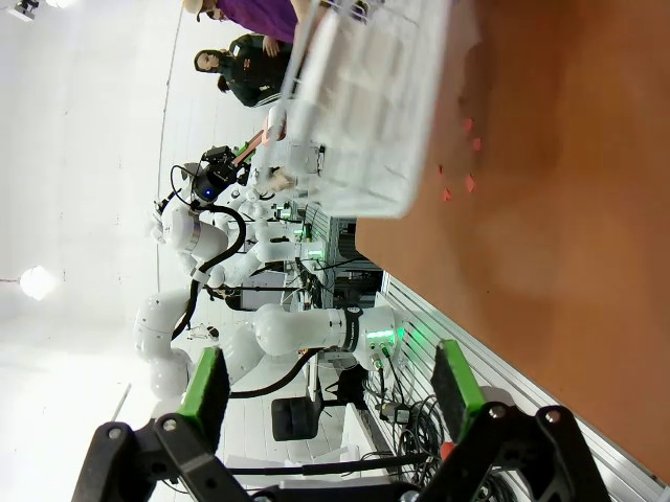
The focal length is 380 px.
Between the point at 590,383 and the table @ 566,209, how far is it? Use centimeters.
20.2

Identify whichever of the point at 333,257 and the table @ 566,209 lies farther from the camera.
point at 333,257

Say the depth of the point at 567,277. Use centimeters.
38.4

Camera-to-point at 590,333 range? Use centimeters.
34.0

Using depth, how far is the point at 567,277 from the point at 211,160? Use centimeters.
83.6

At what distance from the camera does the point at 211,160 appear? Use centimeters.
91.3

